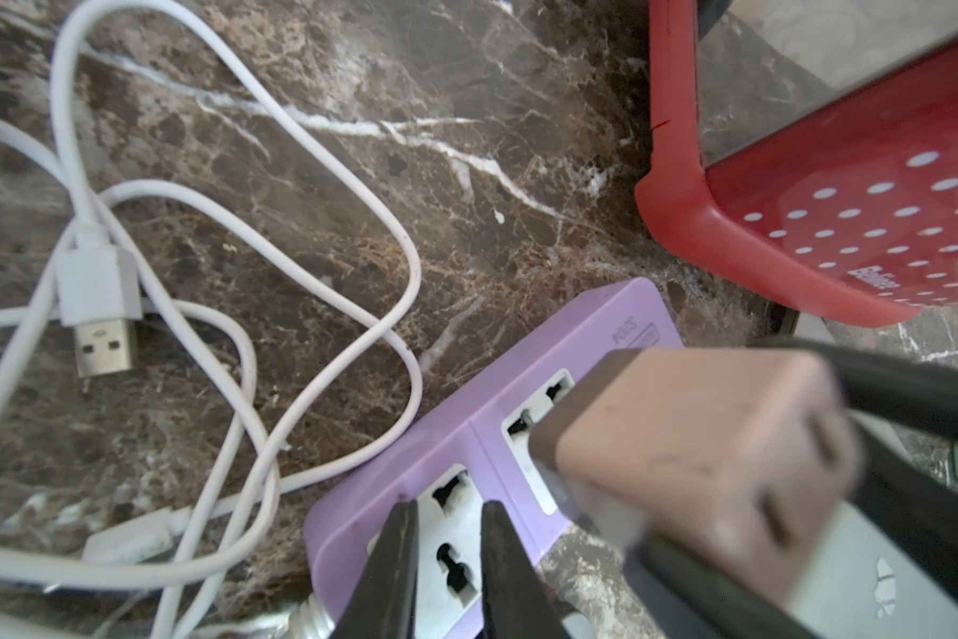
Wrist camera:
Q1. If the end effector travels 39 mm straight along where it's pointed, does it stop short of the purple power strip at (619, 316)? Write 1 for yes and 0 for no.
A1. 1

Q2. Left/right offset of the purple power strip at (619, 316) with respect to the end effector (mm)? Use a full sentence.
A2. The sideways correction needed to align the end effector with the purple power strip at (619, 316) is 67 mm right.

